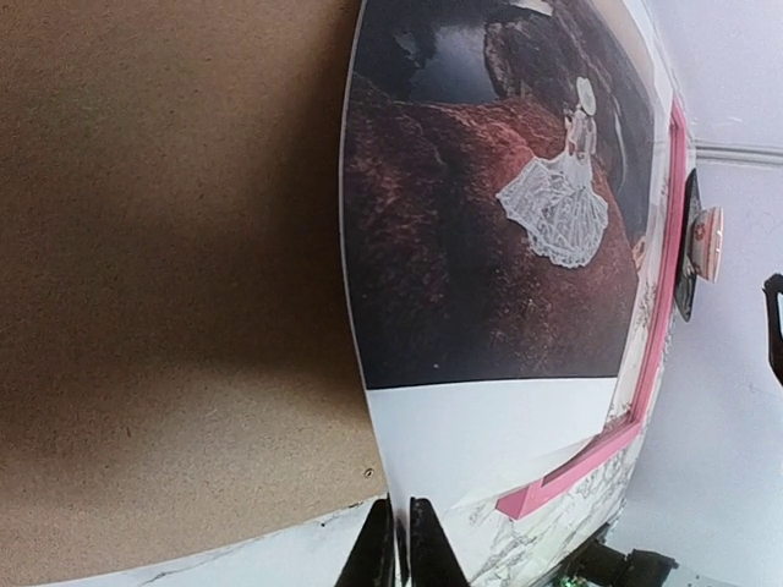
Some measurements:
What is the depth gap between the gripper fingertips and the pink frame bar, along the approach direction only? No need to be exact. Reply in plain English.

Roughly 0.10 metres ahead of the tips.

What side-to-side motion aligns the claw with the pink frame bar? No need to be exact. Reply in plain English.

0.08 metres to the right to line up with the pink frame bar.

